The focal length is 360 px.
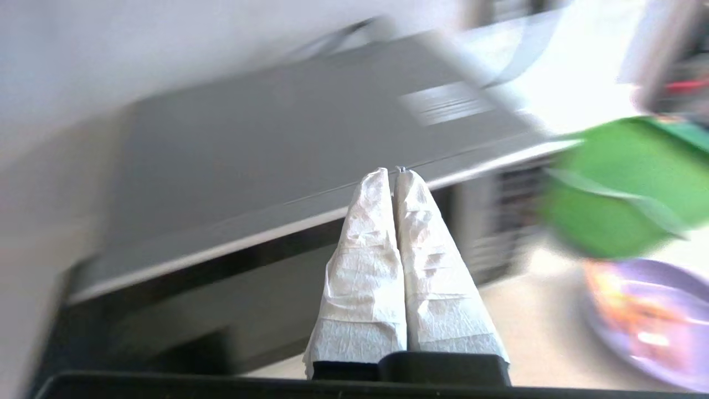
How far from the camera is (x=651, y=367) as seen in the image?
447 mm

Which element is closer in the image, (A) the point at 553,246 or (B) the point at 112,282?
(B) the point at 112,282

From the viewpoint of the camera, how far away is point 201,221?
324 mm

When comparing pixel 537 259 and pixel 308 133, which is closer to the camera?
pixel 308 133

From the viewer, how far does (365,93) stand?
1.438ft

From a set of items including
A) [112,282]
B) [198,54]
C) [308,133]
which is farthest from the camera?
[198,54]

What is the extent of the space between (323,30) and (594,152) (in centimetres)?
58.2

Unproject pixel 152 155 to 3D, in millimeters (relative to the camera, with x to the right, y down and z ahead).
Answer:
(-232, -53, 401)

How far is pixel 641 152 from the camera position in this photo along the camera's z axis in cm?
69.5

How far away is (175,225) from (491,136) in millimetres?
322

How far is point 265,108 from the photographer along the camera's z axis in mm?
444

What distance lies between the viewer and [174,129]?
0.434 meters

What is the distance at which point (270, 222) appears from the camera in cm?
31.7

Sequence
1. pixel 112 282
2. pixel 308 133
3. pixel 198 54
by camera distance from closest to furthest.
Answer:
pixel 112 282 → pixel 308 133 → pixel 198 54

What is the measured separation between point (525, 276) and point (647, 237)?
0.753 ft

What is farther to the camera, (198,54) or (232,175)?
(198,54)

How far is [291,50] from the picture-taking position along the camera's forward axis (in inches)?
23.08

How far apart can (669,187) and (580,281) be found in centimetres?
29.1

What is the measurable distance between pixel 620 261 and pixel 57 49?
91.4 centimetres

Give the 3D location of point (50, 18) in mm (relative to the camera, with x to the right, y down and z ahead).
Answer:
(-429, -260, 489)

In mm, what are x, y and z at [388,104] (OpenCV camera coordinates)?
(38, -116, 417)

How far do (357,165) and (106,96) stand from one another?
0.479 m

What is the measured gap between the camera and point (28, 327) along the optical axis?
0.592 meters
